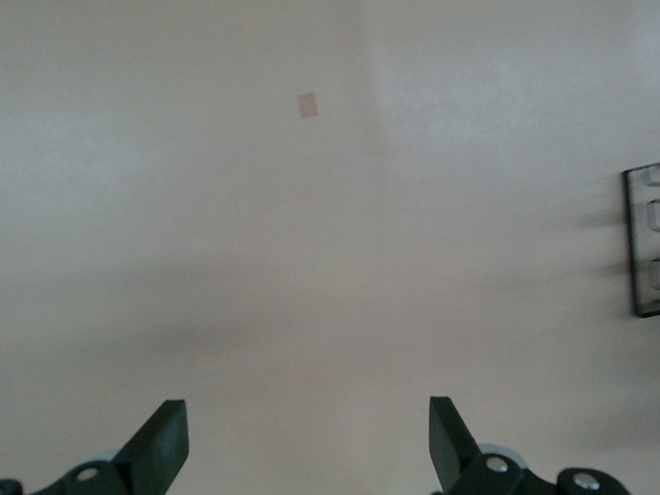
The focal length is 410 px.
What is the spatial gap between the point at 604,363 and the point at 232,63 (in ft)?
2.33

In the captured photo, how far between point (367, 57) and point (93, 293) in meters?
0.51

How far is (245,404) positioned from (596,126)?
65.5 cm

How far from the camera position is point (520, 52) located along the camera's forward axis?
55.3 centimetres

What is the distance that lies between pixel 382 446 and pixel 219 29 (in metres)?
0.65

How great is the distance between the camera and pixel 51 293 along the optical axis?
23.14 inches

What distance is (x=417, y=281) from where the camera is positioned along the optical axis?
0.60 metres

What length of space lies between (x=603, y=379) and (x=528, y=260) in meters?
0.24

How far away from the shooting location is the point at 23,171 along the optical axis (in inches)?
22.01

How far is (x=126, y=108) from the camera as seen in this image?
1.805 feet

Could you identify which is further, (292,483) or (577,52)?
(292,483)

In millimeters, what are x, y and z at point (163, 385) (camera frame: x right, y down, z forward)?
(-250, 207, 617)

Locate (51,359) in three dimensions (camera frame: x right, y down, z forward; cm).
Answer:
(-41.0, 16.6, 60.4)

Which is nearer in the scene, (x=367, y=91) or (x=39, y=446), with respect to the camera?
(x=367, y=91)

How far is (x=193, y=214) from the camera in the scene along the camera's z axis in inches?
22.69

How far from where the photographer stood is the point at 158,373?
0.61 meters

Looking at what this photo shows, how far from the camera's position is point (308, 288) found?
59.9 cm

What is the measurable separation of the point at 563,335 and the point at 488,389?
14.1cm

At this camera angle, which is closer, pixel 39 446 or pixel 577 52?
pixel 577 52

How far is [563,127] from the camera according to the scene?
1.875ft

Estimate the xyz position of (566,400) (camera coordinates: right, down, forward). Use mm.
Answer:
(376, 243, 640)
